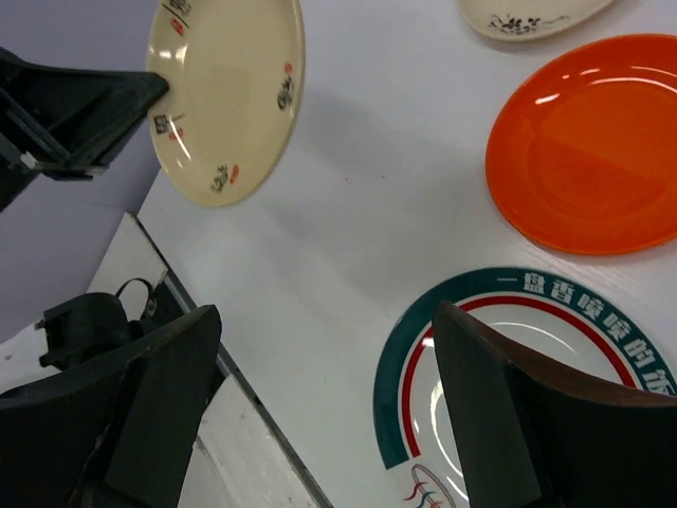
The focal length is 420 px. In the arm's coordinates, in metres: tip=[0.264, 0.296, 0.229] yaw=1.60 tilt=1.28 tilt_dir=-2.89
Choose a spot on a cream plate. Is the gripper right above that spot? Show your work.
Cream plate: at (229, 57)
Where the gripper would land: (501, 352)
Error right in the picture ≈ -0.076 m
Error up in the picture ≈ 0.163 m
Picture right, in the arm's axes = (cos(yaw), sin(yaw)) = (cos(1.60), sin(1.60)) = (-0.029, 1.000)
Picture up, in the arm's axes = (-sin(yaw), cos(yaw)) = (-1.000, -0.029)
Move = error right × picture right + error up × picture up = -0.076 × (-0.029, 1.000) + 0.163 × (-1.000, -0.029) = (-0.161, -0.081) m
Goal = tip + move = (0.264, 0.296) + (-0.161, -0.081) = (0.103, 0.215) m
Length of the move = √((-0.161)² + (-0.081)²) = 0.180 m
Lined up (within 0.02 m)? 0.180 ≥ 0.02, so no
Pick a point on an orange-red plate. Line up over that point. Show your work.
Orange-red plate: at (582, 150)
Where the gripper would land: (501, 352)
Error right in the picture ≈ 0.077 m
Error up in the picture ≈ 0.130 m
Picture right, in the arm's axes = (cos(yaw), sin(yaw)) = (cos(1.60), sin(1.60)) = (-0.029, 1.000)
Picture up, in the arm's axes = (-sin(yaw), cos(yaw)) = (-1.000, -0.029)
Move = error right × picture right + error up × picture up = 0.077 × (-0.029, 1.000) + 0.130 × (-1.000, -0.029) = (-0.132, 0.073) m
Goal = tip + move = (0.264, 0.296) + (-0.132, 0.073) = (0.132, 0.369) m
Length of the move = √((-0.132)² + 0.073²) = 0.151 m
Lined up already (within 0.02 m)? 0.151 ≥ 0.02, so no
